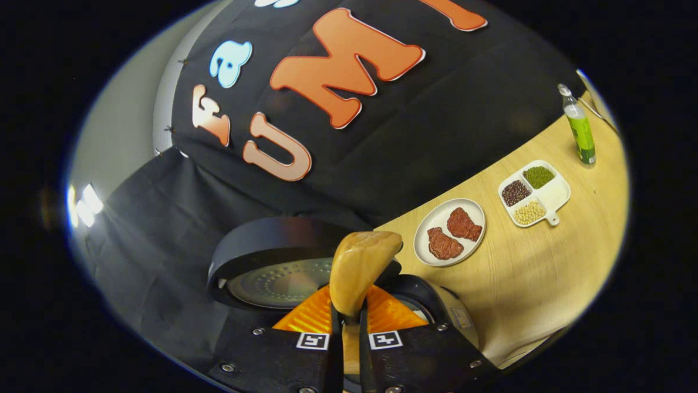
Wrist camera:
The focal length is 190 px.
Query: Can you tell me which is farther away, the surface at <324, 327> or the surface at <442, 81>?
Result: Comparing the surface at <324, 327> with the surface at <442, 81>, the object at greater depth is the surface at <442, 81>.
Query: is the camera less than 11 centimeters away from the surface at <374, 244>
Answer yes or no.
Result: yes
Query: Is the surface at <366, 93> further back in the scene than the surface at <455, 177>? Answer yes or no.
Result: no
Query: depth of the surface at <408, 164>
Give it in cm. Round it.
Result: The camera's distance to the surface at <408, 164> comes out to 54 centimeters.
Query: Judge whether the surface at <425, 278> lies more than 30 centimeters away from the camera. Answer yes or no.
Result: yes
